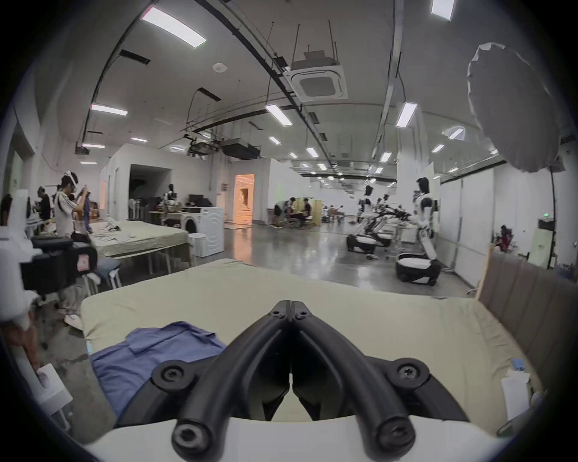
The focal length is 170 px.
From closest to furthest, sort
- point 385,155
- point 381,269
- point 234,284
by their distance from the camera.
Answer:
point 234,284, point 381,269, point 385,155

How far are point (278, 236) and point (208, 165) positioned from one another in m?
5.379

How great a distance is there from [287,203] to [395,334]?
6.859m

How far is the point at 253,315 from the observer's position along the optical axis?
65.4cm

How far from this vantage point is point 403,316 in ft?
2.083

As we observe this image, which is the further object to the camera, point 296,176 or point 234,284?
point 296,176

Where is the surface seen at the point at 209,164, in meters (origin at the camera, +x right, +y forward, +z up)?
(-3.923, 7.479, 3.319)

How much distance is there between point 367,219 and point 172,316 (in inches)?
154.70

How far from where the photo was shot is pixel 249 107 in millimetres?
5578

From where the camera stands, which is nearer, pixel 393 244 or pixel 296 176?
pixel 393 244

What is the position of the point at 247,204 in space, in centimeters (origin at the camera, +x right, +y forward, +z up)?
(-212.5, 847.5, 135.1)

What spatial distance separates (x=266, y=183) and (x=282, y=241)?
375.9 centimetres

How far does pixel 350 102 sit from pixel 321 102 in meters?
1.195

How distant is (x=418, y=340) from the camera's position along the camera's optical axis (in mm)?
452

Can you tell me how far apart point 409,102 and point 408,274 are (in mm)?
3537

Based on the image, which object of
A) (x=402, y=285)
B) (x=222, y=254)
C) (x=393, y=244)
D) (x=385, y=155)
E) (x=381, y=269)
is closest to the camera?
(x=402, y=285)

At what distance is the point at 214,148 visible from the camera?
674.0 centimetres

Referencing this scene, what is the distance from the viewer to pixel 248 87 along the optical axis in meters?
4.473

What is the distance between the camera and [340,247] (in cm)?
434.2

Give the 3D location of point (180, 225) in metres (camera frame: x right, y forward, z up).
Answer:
(-2.092, 2.880, 0.112)

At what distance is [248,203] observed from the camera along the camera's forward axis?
27.847ft

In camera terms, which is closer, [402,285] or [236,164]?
[402,285]

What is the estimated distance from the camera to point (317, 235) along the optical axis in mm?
5949
